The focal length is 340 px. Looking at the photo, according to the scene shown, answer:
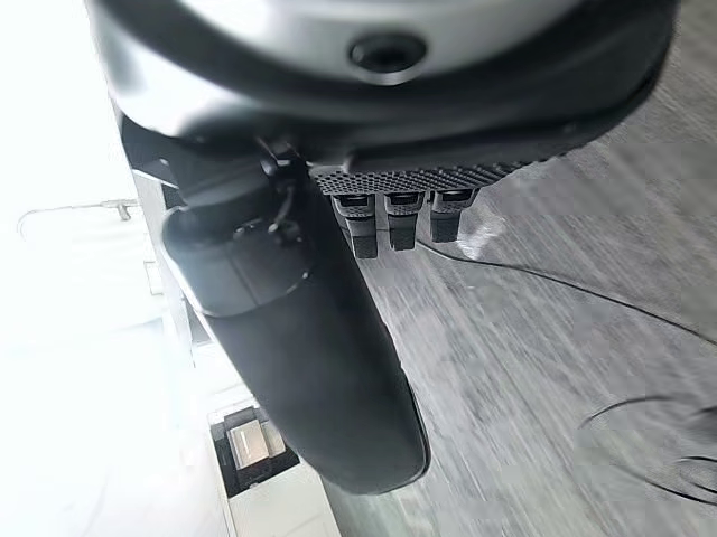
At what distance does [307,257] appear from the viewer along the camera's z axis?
75 millimetres

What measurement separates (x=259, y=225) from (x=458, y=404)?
44.65 inches

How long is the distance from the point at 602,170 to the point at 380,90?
0.71 m

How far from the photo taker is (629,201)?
57.0cm

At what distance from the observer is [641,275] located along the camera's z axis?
57.8 cm

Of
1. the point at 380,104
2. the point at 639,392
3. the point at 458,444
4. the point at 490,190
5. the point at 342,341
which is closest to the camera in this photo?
the point at 380,104

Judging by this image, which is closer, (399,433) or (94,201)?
(399,433)

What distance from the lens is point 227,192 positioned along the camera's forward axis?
0.218ft

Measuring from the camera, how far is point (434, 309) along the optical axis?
1.07 meters

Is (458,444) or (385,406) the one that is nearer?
(385,406)

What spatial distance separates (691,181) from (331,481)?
67.3cm

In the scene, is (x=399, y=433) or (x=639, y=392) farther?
(x=639, y=392)

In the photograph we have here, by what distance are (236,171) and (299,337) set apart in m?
0.04

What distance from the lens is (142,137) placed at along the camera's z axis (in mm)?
62

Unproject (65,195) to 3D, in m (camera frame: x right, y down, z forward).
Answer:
(-0.995, -0.289, 1.146)

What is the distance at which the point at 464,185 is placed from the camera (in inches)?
3.88

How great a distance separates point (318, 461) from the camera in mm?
93

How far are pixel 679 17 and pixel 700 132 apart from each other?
166 mm

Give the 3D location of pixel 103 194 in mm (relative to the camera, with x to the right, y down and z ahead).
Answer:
(-901, -305, 1197)

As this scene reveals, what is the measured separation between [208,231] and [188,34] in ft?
0.11

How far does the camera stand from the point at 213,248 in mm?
68

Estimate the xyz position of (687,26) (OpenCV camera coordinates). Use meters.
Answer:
(0.462, -0.357, 0.458)

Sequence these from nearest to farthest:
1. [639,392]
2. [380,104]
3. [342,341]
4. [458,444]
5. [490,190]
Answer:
1. [380,104]
2. [342,341]
3. [639,392]
4. [490,190]
5. [458,444]
